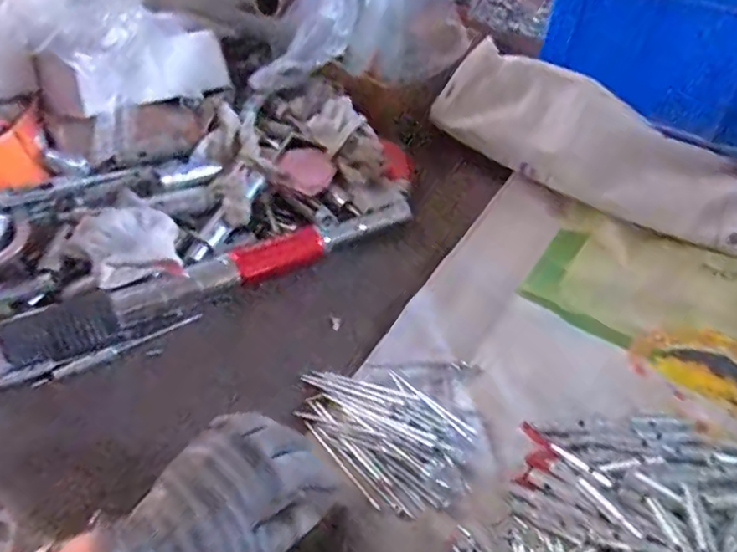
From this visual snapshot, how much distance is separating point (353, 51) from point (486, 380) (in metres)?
0.36

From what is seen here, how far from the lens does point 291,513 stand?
356mm

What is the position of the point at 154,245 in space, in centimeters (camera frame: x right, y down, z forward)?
(-18.9, -2.7, 51.0)

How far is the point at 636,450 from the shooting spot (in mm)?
437

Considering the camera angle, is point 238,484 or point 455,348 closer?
point 238,484

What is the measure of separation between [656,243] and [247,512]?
1.516ft

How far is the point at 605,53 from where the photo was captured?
0.59 metres

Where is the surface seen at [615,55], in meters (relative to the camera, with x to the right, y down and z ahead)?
(0.245, -0.220, 0.588)

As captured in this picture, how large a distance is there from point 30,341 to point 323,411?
24.6 cm

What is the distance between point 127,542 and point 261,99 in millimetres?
489

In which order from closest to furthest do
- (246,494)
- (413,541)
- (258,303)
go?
(246,494) → (413,541) → (258,303)

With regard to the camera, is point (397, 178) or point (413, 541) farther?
point (397, 178)

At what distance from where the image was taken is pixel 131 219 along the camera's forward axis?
1.685 feet

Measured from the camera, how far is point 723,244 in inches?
22.22

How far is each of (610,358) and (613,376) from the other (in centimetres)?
1.7

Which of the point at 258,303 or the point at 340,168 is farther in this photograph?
the point at 340,168

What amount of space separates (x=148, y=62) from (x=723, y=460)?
0.59 meters

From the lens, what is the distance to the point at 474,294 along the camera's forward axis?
53.9cm

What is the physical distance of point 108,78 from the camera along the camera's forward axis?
54.3cm

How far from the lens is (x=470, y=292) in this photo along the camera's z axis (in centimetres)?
54.1

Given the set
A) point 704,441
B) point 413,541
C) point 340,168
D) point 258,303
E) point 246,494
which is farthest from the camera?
point 340,168

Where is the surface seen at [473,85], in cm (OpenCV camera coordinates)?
(10.6, -19.2, 59.2)

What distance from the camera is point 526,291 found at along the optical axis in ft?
1.77
